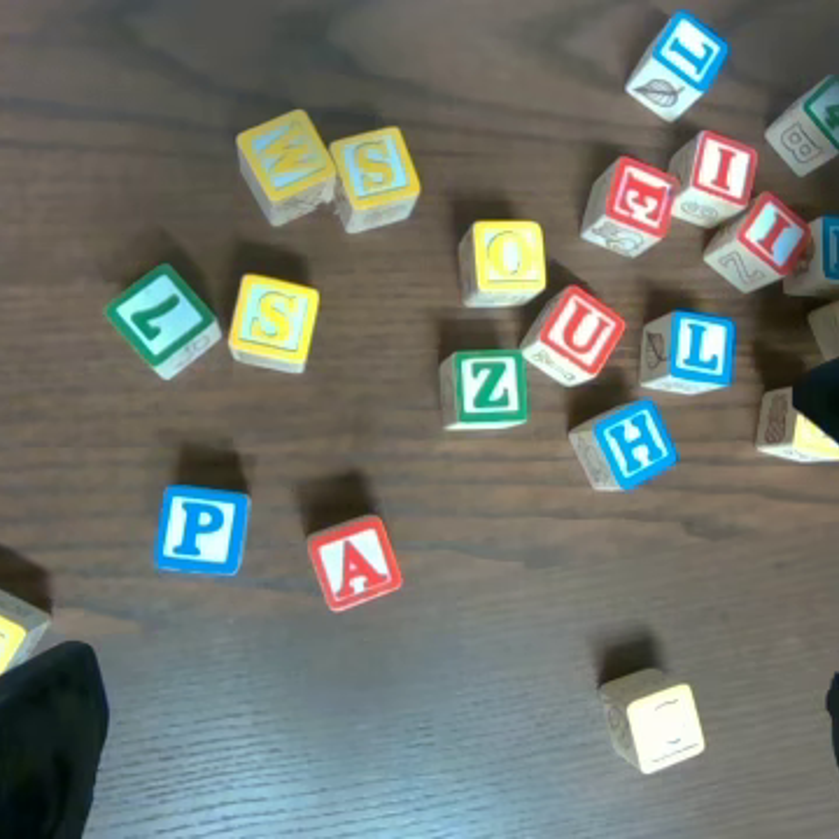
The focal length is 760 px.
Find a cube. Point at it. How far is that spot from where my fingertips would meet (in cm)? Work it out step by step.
Where the fingertips would meet: at (455, 688), depth: about 9.5 cm
Cube: at (686, 357), depth: about 33.0 cm
Forward = object depth - fingertip depth = 33.0 - 9.5 = 23.5 cm
Right of the fingertips: about 9.8 cm
Down from the fingertips: about -6.1 cm
Distance = sqrt(forward^2 + right^2 + down^2) = sqrt(23.5^2 + 9.8^2 + (-6.1)^2) = 26.2 cm
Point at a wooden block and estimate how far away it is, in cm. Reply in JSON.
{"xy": [646, 698], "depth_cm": 31.2}
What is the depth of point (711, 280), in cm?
37.1
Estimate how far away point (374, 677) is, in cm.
31.7
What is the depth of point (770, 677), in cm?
35.8
